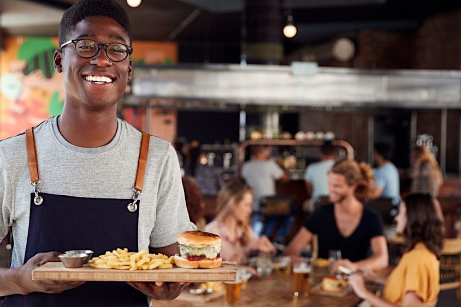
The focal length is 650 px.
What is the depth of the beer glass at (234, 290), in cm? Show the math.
Endpoints: (232, 281), (232, 304)
Actual size ≈ 11.0 cm
Apparent size = 304 − 281 = 23 px
Distance from the camera = focal length × actual size ÷ apparent size = 650 × 11.0 ÷ 23 = 310.9 cm
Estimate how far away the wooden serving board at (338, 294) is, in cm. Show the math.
Endpoints: (310, 287), (351, 292)
Actual size ≈ 21.7 cm
Apparent size = √((351 − 310)² + (292 − 287)²) = 41 px
Distance from the camera = focal length × actual size ÷ apparent size = 650 × 21.7 ÷ 41 = 344.0 cm
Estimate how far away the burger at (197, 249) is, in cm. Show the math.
Endpoints: (173, 259), (222, 259)
Actual size ≈ 10.9 cm
Apparent size = 222 − 173 = 49 px
Distance from the camera = focal length × actual size ÷ apparent size = 650 × 10.9 ÷ 49 = 144.6 cm
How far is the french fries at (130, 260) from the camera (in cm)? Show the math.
Endpoints: (91, 258), (173, 263)
Actual size ≈ 17.0 cm
Apparent size = √((173 − 91)² + (263 − 258)²) = 82 px
Distance from the camera = focal length × actual size ÷ apparent size = 650 × 17.0 ÷ 82 = 134.8 cm
